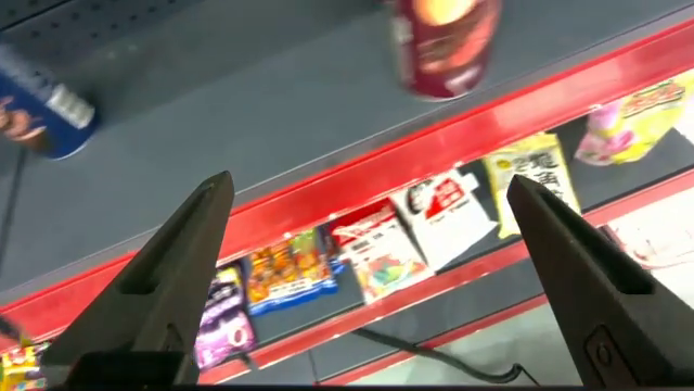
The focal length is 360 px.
Between point (38, 156) and point (64, 316), the object deeper in the scene is point (38, 156).
Weighing point (365, 240) against point (279, 105) for camera distance, the nearer is point (279, 105).
The camera sees point (306, 267) at a depth of 63.6 centimeters.
The camera is separated from point (126, 226) by 27.4 centimeters.
Judging by eye, point (626, 267) is 8.6 centimeters from the camera.
The 3D distance between point (126, 226) and point (626, 267) comes to 30.3 centimeters.
